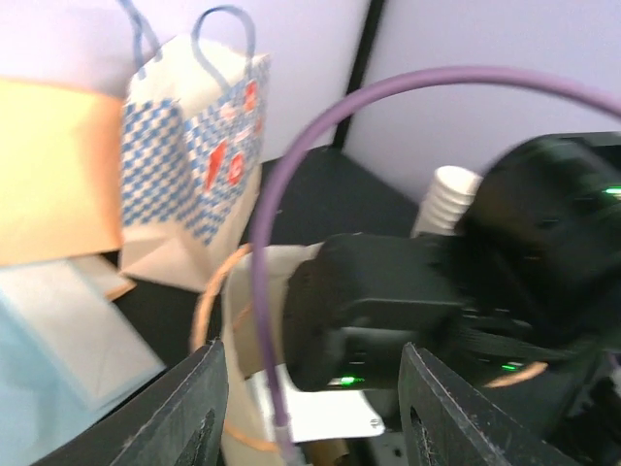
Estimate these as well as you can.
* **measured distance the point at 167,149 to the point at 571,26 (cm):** 67
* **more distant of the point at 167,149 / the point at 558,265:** point at 167,149
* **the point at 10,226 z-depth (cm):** 43
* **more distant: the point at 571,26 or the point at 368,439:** point at 571,26
